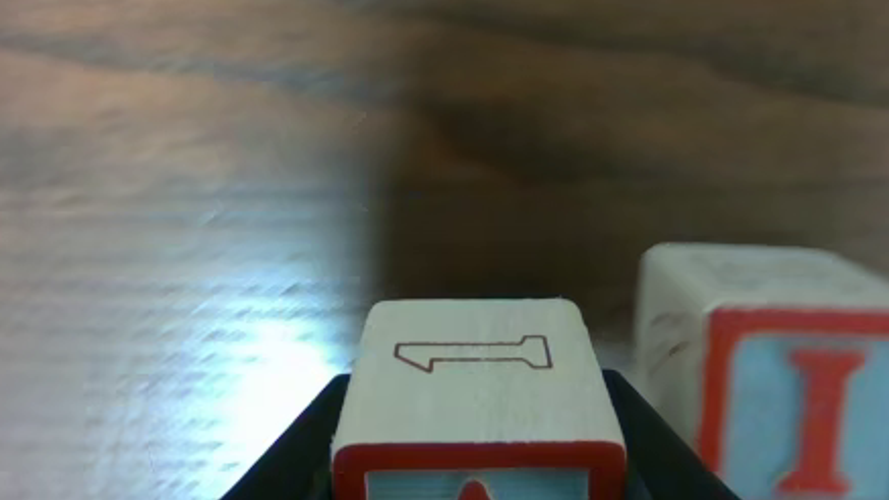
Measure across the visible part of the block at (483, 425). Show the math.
Physical size ≈ 3.0 cm
Edge pixels: (338, 425), (617, 425)
Size in pixels = 617 - 338 = 279 px
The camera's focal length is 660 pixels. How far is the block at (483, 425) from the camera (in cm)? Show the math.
Depth = focal length * physical size / size in pixels = 660 * 3.0 / 279 = 7.1 cm
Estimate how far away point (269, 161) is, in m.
0.109
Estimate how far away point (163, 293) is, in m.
0.113
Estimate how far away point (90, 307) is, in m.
0.113
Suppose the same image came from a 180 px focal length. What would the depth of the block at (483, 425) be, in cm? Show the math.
Depth = focal length * physical size / size in pixels = 180 * 3.0 / 279 = 1.9 cm
